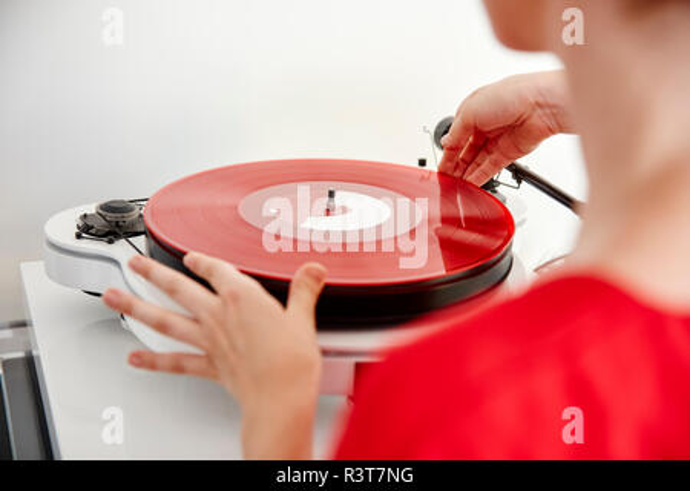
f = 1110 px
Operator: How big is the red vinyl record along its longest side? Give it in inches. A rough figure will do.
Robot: Around 12 inches long.
